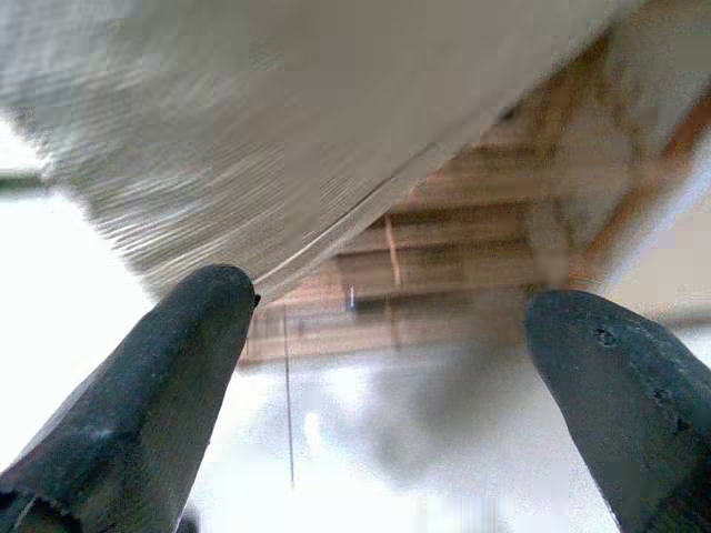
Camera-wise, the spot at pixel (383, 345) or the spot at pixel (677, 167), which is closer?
The spot at pixel (677, 167).
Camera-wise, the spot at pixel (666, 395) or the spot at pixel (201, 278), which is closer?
The spot at pixel (666, 395).
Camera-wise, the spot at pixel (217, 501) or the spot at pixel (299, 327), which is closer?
The spot at pixel (217, 501).
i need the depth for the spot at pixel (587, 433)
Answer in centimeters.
Around 8.1 centimeters.
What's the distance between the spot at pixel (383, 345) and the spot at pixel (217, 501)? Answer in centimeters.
Around 35.7 centimeters.
